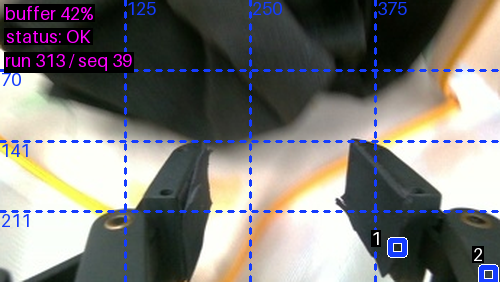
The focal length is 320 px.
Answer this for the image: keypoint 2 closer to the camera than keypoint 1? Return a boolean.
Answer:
true
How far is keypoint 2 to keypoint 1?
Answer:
2.6 centimetres
